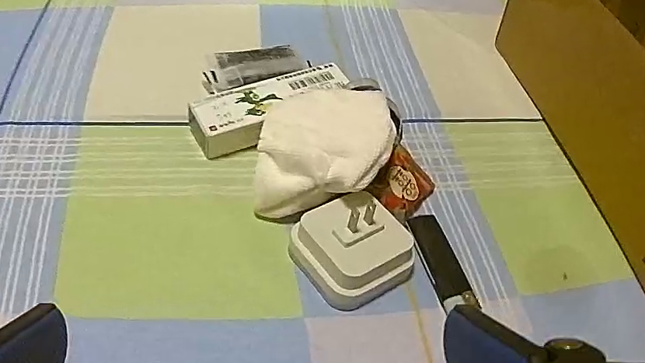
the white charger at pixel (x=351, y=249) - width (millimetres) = 66
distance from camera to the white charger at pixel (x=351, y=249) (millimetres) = 339
